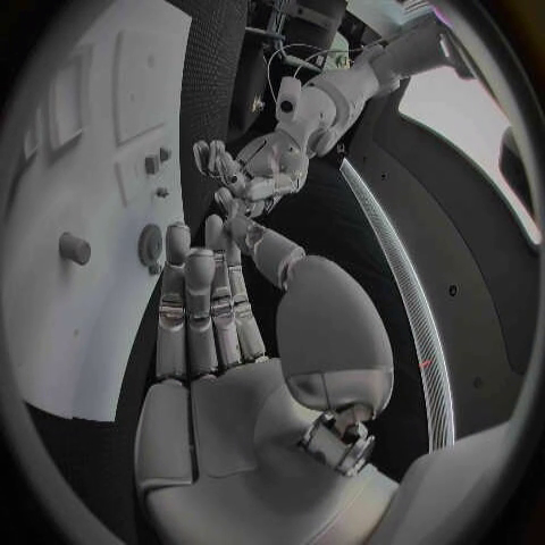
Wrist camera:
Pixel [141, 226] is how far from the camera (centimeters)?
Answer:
The depth is 19.4 centimeters.
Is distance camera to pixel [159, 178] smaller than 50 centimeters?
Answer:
yes
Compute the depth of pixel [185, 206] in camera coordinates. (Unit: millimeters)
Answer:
367 millimeters or so.
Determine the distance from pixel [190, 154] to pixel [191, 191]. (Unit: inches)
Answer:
3.5 inches
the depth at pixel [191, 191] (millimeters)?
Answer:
Somewhere near 382 millimeters.
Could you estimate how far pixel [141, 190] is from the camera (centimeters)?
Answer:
About 17.1 centimeters.
